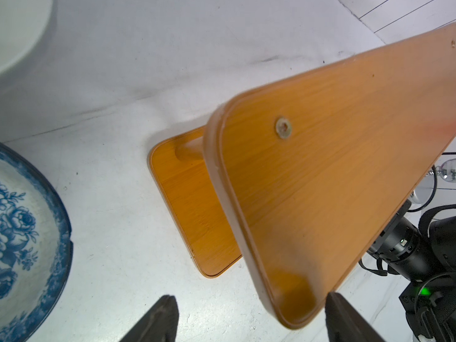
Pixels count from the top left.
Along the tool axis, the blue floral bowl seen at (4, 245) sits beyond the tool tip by 38 mm.
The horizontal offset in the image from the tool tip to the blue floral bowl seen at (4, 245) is 151 mm to the left.
